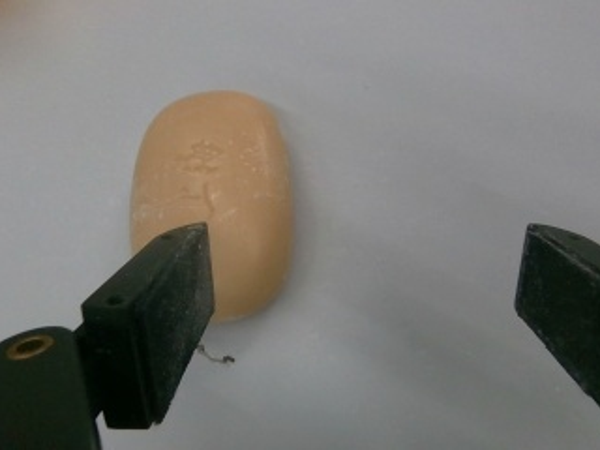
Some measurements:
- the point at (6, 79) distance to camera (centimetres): 20.8
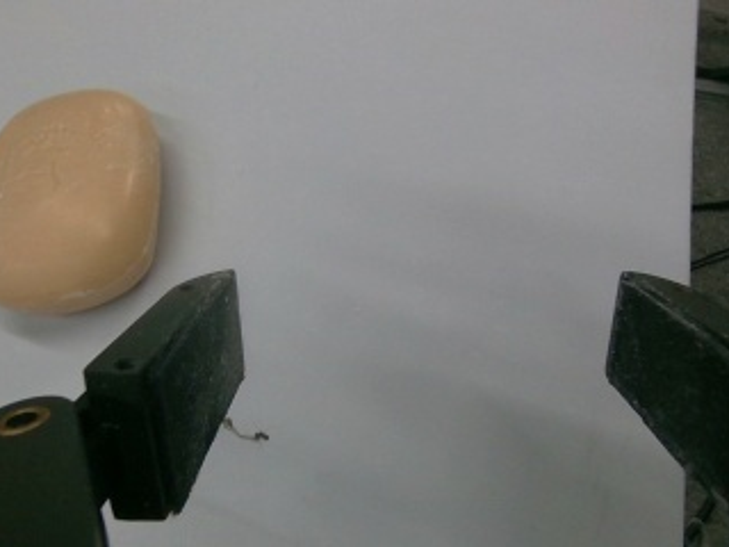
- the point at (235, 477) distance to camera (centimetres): 12.6
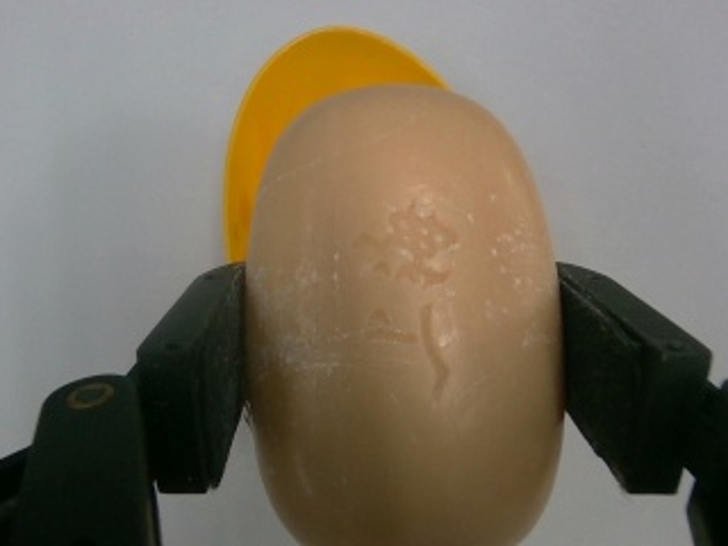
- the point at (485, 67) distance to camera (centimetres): 20.3
